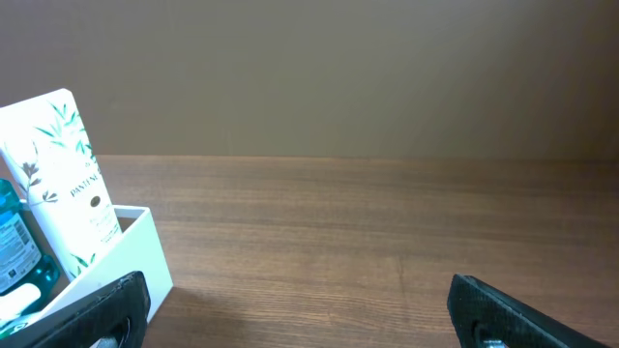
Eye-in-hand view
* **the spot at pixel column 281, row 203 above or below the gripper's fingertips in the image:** above
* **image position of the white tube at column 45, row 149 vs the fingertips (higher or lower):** higher
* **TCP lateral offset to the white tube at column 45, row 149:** left 18.3cm
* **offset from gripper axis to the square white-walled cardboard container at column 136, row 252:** left 15.1cm, down 10.7cm
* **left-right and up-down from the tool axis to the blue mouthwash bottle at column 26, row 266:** left 27.3cm, down 13.6cm
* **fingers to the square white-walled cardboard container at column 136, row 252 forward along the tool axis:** 14.8cm
